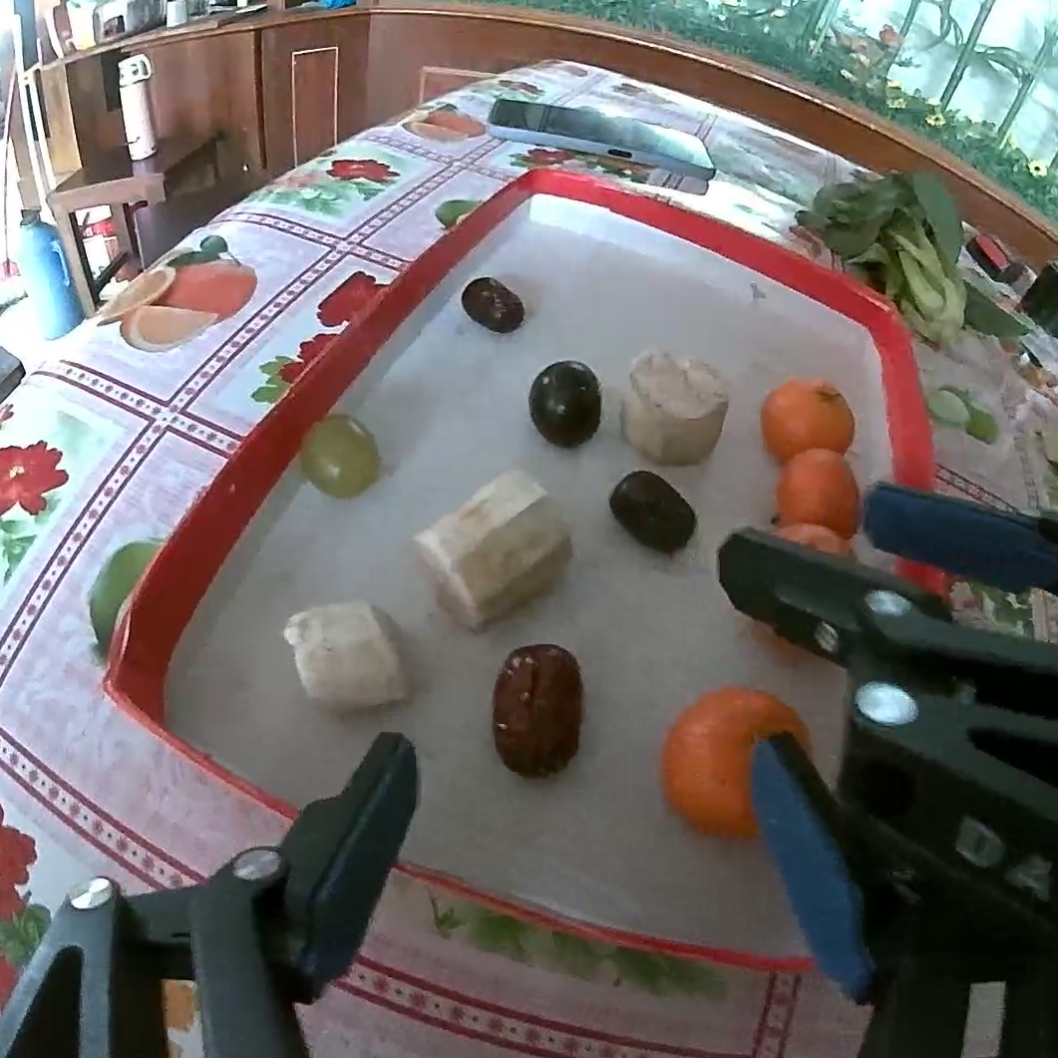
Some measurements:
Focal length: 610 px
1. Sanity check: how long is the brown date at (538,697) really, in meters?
Approximately 0.031m.
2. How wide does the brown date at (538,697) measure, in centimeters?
The brown date at (538,697): about 2.1cm.
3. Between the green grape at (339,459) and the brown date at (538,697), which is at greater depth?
The green grape is farther.
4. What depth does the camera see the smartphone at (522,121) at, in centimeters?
33.7cm, roughly.
